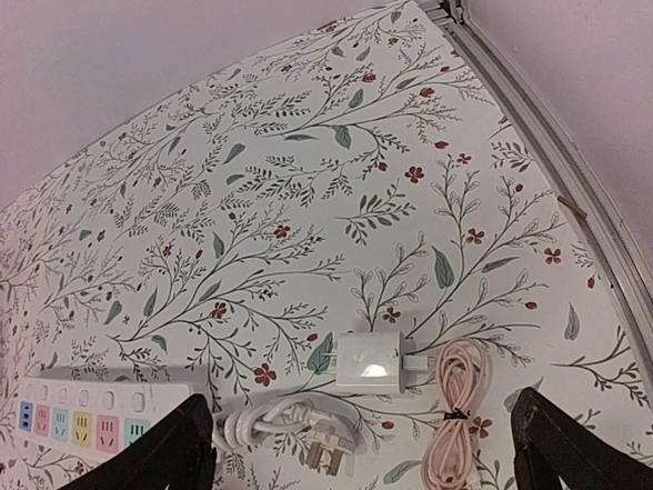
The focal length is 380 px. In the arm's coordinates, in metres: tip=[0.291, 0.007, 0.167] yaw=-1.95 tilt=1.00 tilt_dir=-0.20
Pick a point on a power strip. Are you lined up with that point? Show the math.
Power strip: at (87, 420)
Where the gripper would land if lowered vertically: (426, 419)
Error right in the image ≈ -0.301 m
Error up in the image ≈ -0.026 m
Image right, in the arm's axes = (cos(yaw), sin(yaw)) = (cos(-1.95), sin(-1.95)) = (-0.370, -0.929)
Image up, in the arm's axes = (-sin(yaw), cos(yaw)) = (0.929, -0.370)
Move = error right × image right + error up × image up = -0.301 × (-0.370, -0.929) + (-0.026) × (0.929, -0.370) = (0.087, 0.289) m
Goal = tip + move = (0.291, 0.007) + (0.087, 0.289) = (0.378, 0.296) m
Length of the move = √(0.087² + 0.289²) = 0.302 m
Lined up (within 0.02 m)? 0.302 ≥ 0.02, so no
